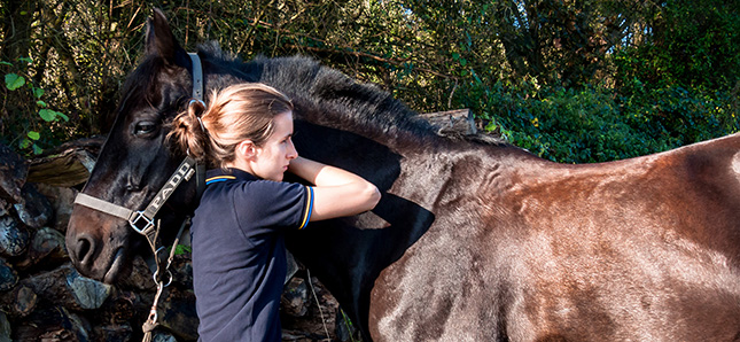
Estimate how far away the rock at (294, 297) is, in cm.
457.8
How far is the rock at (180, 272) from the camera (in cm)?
424.6
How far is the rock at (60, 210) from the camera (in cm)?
389.6
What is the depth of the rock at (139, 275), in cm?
408.6
